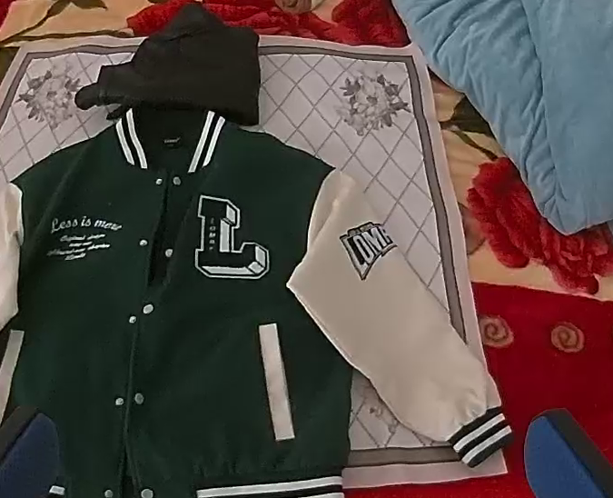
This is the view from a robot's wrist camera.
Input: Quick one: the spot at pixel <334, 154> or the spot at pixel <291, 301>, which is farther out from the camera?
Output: It would be the spot at pixel <334, 154>.
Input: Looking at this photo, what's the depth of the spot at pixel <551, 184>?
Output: I'd estimate 910 millimeters.
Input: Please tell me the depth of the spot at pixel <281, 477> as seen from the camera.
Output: The camera is 662 millimeters from the spot at pixel <281, 477>.
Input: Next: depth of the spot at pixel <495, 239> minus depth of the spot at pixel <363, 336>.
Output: Depth difference is 138 millimeters.
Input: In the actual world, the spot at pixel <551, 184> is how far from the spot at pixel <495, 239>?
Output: Around 146 millimeters.
